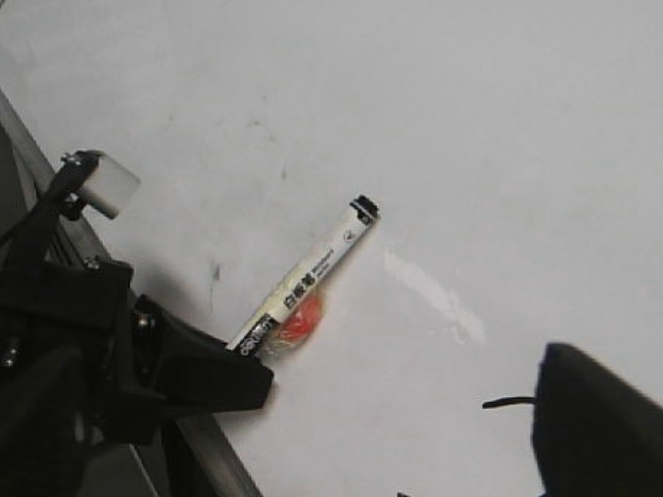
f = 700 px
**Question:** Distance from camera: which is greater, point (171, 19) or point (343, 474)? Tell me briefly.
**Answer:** For point (171, 19) versus point (343, 474), the deeper object is point (171, 19).

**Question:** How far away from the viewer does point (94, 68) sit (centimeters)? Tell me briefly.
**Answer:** The estimated depth of point (94, 68) from the camera is 60.3 centimetres.

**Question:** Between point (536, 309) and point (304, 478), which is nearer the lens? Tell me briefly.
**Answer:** The nearer to the camera, of point (304, 478) and point (536, 309), is point (536, 309).

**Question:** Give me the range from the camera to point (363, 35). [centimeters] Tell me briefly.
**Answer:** The z-distance from the camera to point (363, 35) is 41.8 centimetres.

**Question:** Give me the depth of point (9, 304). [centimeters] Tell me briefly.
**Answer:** Measured from the camera, point (9, 304) is 29.2 centimetres away.

